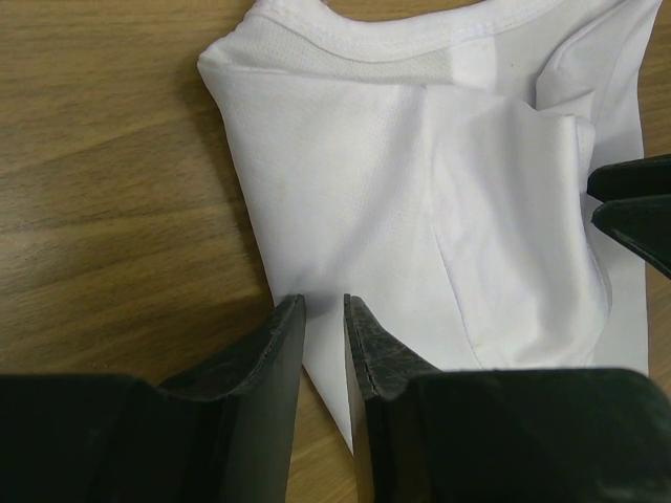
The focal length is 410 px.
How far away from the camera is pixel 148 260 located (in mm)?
125

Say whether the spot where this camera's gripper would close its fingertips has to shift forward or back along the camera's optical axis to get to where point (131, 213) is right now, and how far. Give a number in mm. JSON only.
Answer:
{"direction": "back", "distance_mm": 29}

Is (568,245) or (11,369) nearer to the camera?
(11,369)

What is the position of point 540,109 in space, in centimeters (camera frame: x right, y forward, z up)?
(9.9, 19.9, 7.2)

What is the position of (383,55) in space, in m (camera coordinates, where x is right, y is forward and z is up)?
(0.017, 0.152, 0.076)

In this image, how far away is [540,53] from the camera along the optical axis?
0.198 metres

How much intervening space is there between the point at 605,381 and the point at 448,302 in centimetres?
15.1

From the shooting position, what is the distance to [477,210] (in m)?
0.186

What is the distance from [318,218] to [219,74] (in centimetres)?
5.5

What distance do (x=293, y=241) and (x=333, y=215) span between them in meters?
0.019

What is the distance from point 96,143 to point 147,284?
0.141 feet

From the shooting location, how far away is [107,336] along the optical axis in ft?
0.403

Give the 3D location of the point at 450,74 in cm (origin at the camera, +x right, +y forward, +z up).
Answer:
(4.7, 17.1, 7.7)

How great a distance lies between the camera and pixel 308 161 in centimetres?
14.0

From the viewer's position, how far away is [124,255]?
12.1 cm

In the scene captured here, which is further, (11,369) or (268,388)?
(11,369)

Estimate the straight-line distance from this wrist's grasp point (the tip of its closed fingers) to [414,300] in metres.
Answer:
0.045

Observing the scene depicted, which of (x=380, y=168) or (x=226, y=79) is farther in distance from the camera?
(x=380, y=168)

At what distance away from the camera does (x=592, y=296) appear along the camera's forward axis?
0.662 ft

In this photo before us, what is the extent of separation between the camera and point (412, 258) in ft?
0.552

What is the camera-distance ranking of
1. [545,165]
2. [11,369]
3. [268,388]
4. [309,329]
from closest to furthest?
[268,388], [11,369], [309,329], [545,165]

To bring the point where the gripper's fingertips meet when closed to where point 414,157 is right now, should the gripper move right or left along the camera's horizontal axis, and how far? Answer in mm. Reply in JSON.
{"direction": "right", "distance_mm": 36}

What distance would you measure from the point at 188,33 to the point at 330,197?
0.067 meters

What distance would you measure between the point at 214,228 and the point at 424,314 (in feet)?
0.314

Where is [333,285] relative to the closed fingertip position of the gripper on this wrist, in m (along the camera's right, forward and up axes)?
(0.004, 0.005, 0.006)

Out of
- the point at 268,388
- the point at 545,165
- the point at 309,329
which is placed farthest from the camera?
the point at 545,165

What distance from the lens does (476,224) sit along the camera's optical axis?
0.611ft
